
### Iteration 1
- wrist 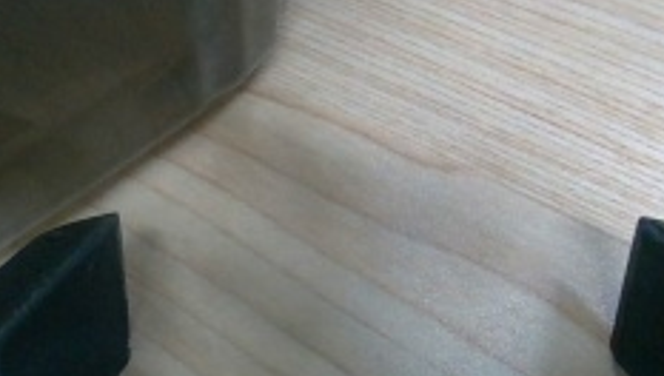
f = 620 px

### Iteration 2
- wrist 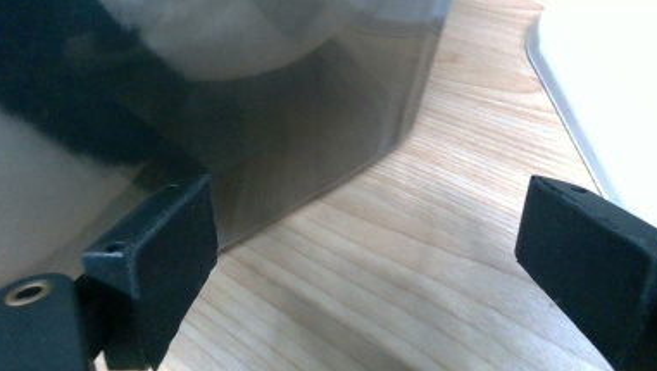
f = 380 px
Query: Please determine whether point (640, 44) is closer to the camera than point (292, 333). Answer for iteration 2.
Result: nope
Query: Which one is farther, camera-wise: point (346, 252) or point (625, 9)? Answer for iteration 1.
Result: point (625, 9)
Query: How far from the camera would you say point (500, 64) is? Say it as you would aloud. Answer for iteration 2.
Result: seven inches
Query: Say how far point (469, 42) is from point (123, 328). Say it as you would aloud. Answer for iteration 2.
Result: eight inches
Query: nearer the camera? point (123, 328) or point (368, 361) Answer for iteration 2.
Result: point (123, 328)
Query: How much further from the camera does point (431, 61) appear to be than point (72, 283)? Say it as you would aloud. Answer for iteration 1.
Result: two inches
